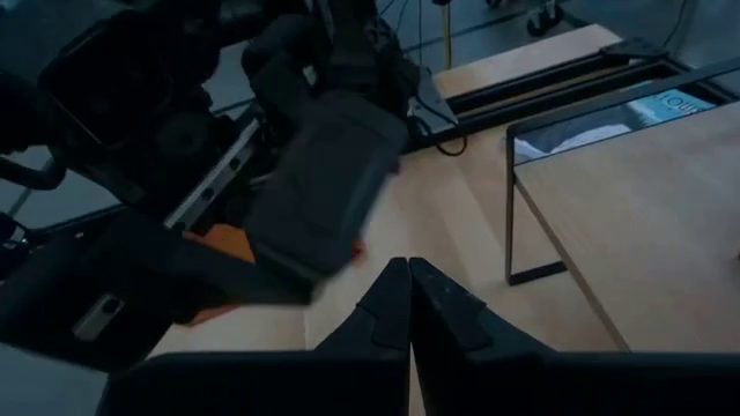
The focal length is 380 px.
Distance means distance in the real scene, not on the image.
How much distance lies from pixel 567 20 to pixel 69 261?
8.907 ft

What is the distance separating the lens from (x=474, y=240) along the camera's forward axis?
40.1 centimetres

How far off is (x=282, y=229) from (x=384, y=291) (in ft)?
0.121

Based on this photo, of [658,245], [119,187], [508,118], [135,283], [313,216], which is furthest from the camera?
[508,118]

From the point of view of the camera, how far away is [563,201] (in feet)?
0.747

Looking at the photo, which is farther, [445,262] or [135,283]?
[445,262]

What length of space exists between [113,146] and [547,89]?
0.530 m

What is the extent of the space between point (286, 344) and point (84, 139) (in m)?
0.278

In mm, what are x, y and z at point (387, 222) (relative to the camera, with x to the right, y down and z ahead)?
(17, 15, 450)

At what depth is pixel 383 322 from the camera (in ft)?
0.218

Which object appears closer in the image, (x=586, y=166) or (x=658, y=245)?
(x=658, y=245)

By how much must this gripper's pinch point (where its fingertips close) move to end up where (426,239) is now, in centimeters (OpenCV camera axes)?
(4.8, 1.5, 30.9)

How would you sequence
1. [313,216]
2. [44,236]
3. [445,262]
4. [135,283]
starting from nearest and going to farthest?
[313,216] < [135,283] < [445,262] < [44,236]

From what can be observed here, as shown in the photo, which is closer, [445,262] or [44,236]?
[445,262]

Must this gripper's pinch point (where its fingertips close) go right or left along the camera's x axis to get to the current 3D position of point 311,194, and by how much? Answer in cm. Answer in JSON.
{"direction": "left", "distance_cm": 2.8}

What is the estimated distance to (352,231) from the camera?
106 mm

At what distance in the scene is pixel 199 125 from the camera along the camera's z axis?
177mm

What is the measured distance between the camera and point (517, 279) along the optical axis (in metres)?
0.358

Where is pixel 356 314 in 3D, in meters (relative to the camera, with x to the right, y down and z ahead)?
(-0.003, 0.020, 0.070)

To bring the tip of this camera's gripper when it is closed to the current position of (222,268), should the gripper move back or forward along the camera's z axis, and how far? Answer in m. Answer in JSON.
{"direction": "forward", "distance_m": 0.023}

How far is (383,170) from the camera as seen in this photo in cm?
11.5

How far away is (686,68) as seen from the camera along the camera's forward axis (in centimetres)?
47.0

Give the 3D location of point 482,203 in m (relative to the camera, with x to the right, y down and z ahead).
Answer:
(0.126, -0.007, 0.432)

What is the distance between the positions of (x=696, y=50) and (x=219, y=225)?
239.8 centimetres

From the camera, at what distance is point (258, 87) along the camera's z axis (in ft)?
0.573

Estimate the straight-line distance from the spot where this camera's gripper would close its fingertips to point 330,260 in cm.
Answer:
2.4

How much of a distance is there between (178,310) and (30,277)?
0.164 feet
